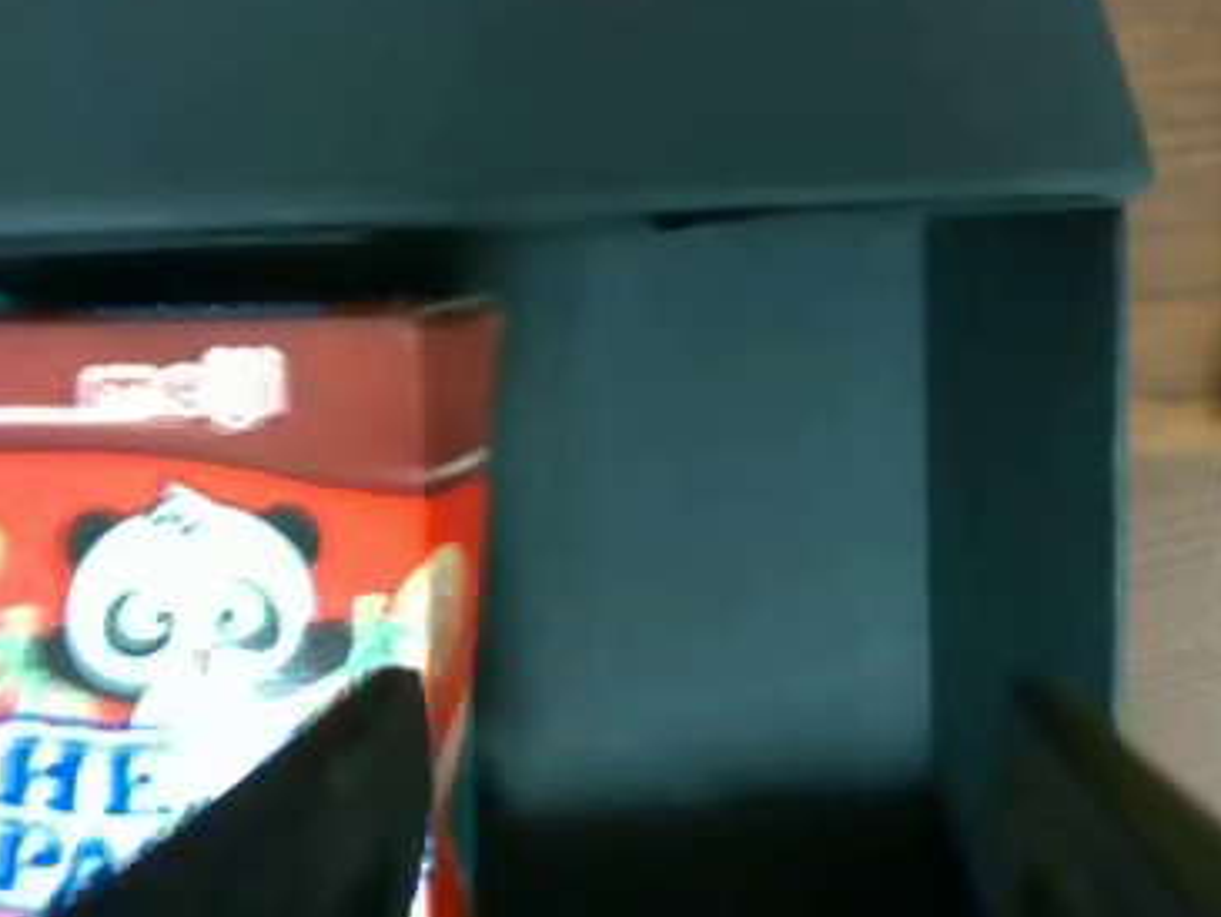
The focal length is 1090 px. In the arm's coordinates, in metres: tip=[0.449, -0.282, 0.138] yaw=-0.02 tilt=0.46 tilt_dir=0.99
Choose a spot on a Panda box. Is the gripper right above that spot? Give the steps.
Panda box: at (195, 614)
Spot straight below the gripper: (527, 448)
Offset right in the image ≈ -0.052 m
Offset up in the image ≈ -0.006 m
Image right, in the arm's axes = (cos(yaw), sin(yaw)) = (cos(-0.02), sin(-0.02)) = (1.000, -0.020)
Image up, in the arm's axes = (-sin(yaw), cos(yaw)) = (0.020, 1.000)
Move = offset right × image right + offset up × image up = -0.052 × (1.000, -0.020) + (-0.006) × (0.020, 1.000) = (-0.052, -0.005) m
Target = tip + move = (0.449, -0.282) + (-0.052, -0.005) = (0.397, -0.287) m
Length of the move = √((-0.052)² + (-0.005)²) = 0.052 m
Lined up (within 0.02 m)? 0.052 ≥ 0.02, so no
